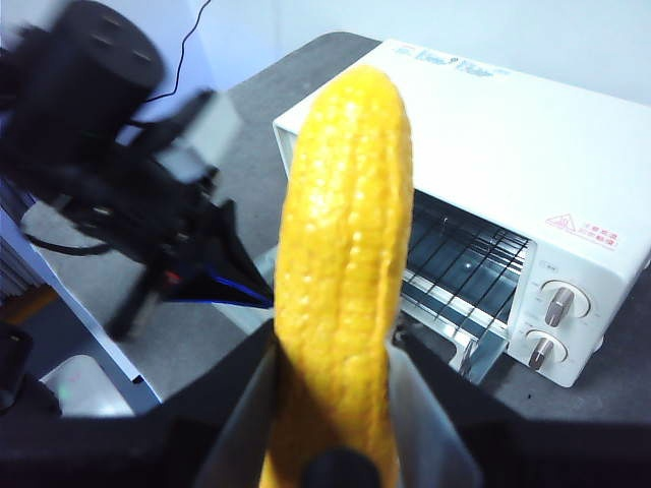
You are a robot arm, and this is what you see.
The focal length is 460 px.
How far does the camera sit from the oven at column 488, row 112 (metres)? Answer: 0.448 m.
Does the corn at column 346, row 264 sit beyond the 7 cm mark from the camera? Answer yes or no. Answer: Yes.
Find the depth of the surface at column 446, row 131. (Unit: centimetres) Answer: 43.6 cm.
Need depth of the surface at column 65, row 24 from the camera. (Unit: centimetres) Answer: 21.5 cm.
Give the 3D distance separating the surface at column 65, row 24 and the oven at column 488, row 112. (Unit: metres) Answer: 0.362 m.
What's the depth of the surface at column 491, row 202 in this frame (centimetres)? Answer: 36.8 cm.
